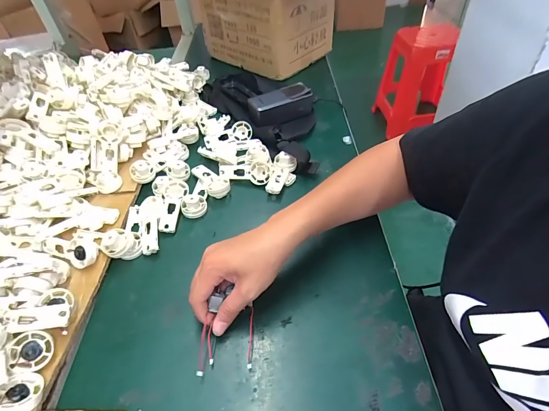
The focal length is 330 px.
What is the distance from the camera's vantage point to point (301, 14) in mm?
799

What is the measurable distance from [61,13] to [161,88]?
761 millimetres

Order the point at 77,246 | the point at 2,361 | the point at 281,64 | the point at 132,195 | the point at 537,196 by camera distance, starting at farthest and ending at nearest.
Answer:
the point at 281,64 > the point at 132,195 > the point at 77,246 > the point at 2,361 > the point at 537,196

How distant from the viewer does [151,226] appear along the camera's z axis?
487 millimetres

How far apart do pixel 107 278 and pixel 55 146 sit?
25.1 centimetres

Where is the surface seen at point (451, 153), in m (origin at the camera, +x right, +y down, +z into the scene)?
(0.213, -0.063, 0.398)

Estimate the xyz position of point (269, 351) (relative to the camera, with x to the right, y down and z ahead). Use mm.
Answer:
(-6, 168, 379)

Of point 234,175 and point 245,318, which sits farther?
point 234,175

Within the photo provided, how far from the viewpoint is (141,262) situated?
1.544 ft

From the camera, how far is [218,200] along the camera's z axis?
55.2 centimetres

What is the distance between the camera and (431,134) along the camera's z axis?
40.0 centimetres

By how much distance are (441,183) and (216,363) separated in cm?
35.4

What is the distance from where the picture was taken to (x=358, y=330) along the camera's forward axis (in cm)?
39.1

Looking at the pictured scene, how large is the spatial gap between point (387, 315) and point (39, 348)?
39.5cm

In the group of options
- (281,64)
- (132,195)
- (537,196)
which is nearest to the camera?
(537,196)

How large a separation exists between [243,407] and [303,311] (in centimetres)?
12.4

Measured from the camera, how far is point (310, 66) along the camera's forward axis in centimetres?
90.9

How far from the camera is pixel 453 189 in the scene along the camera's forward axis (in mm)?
424

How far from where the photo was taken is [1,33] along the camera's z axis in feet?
6.287

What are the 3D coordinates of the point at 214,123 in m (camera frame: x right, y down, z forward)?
(-0.118, -0.162, 0.648)

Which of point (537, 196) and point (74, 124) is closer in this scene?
point (537, 196)

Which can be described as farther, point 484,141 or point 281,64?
point 281,64

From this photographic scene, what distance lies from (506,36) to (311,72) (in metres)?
0.956
